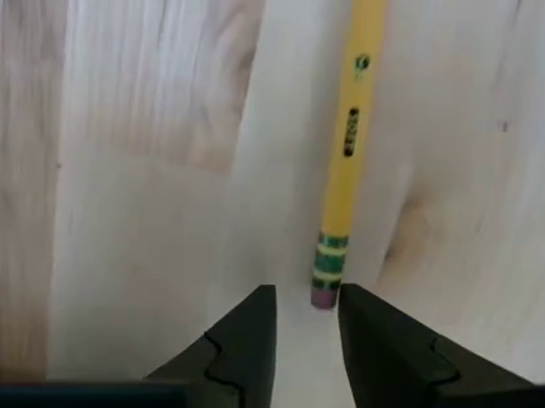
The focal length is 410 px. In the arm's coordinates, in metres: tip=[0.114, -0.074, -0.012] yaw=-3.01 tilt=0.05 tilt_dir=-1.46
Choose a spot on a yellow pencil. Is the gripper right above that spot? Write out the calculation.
Yellow pencil: pixel (348, 140)
Spot straight below the gripper: (310, 302)
Offset right in the image ≈ 0.008 m
Offset up in the image ≈ 0.042 m
Image right, in the arm's axes = (cos(yaw), sin(yaw)) = (cos(-3.01), sin(-3.01)) = (-0.991, -0.131)
Image up, in the arm's axes = (-sin(yaw), cos(yaw)) = (0.131, -0.991)
Move = offset right × image right + offset up × image up = 0.008 × (-0.991, -0.131) + 0.042 × (0.131, -0.991) = (-0.002, -0.043) m
Target = tip + move = (0.114, -0.074) + (-0.002, -0.043) = (0.112, -0.117) m
Length of the move = √((-0.002)² + (-0.043)²) = 0.043 m
Lined up (within 0.02 m)? 0.043 ≥ 0.02, so no
